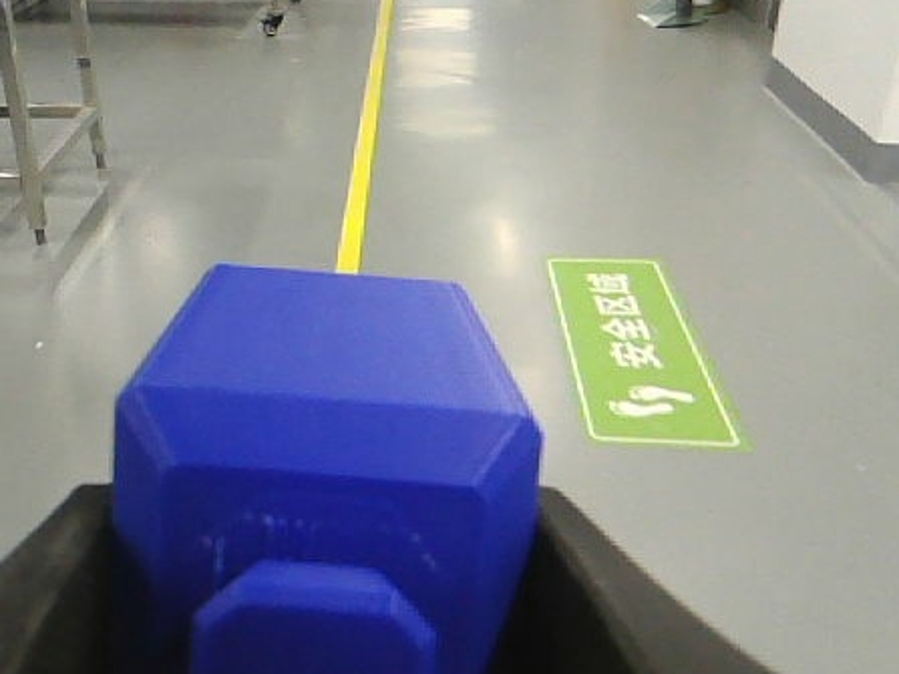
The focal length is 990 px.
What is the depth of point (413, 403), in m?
0.110
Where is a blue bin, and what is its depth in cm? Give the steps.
Location: (328, 437)
Edge pixels: (116, 521), (527, 552)
Apparent size = √((527 − 116)² + (552 − 521)²) = 412 px
Actual size ≈ 4.4 cm
Distance = focal length × actual size / apparent size = 990 × 4.4 / 412 = 10.6 cm
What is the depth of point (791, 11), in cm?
344.0
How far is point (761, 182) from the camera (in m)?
2.895
